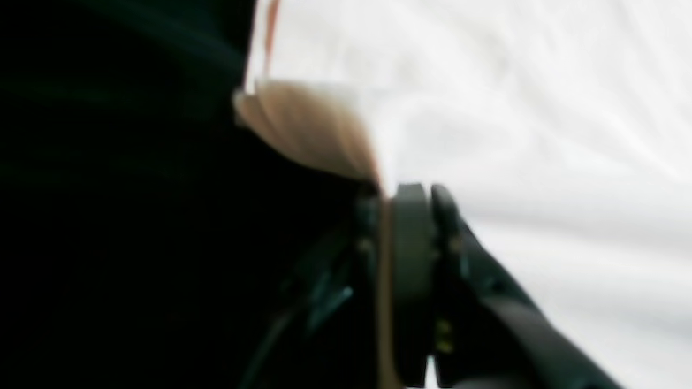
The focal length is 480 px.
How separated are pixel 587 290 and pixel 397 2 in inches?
5.17

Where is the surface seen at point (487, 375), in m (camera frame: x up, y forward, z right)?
(-0.030, 0.077, 0.024)

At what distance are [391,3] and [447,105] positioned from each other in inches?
1.95

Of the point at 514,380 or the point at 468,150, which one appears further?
the point at 468,150

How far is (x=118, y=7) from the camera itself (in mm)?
175

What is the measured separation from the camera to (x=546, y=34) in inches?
7.41

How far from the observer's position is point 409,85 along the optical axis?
0.176 meters

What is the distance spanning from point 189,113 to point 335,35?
60 millimetres

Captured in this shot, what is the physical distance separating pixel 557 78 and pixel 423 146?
0.216 ft

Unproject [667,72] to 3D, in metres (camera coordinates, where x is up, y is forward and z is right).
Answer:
(0.052, 0.193, 0.135)

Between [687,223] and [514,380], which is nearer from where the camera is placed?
[514,380]

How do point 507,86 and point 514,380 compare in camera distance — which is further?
point 507,86

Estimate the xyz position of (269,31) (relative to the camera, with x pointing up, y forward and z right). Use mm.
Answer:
(58, 182, -26)

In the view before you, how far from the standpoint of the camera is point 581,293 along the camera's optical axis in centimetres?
16.5

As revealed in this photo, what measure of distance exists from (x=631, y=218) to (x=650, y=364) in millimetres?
57

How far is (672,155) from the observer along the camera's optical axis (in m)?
0.184

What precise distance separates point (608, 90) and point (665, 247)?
6.6cm

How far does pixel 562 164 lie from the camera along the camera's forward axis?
0.568 ft

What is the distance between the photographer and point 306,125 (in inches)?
5.62

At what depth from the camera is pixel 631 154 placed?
18.0 centimetres

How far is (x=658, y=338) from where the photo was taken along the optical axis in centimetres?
16.8
